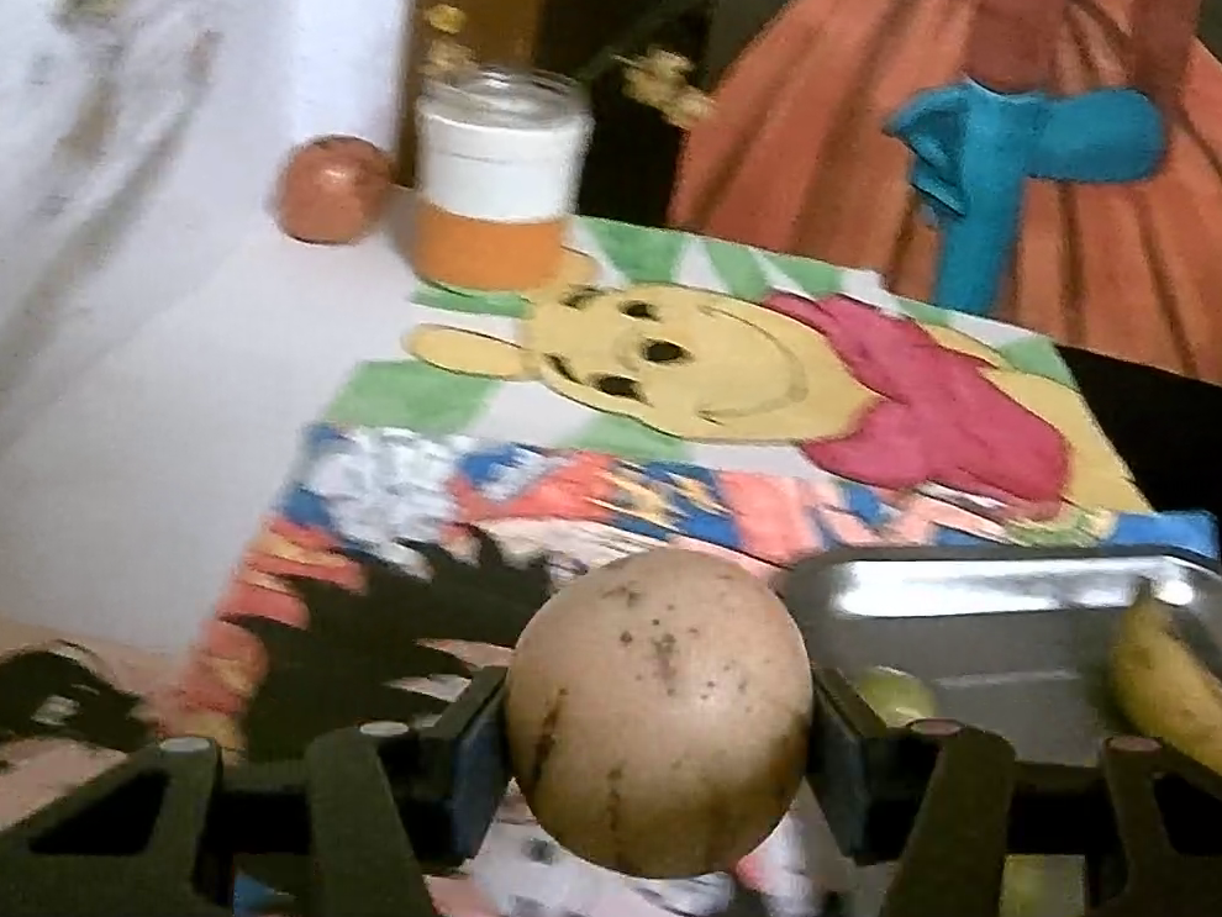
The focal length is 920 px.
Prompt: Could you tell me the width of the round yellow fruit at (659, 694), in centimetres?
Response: 4.6 cm

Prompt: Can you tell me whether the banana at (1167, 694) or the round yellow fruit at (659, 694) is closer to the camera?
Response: The round yellow fruit

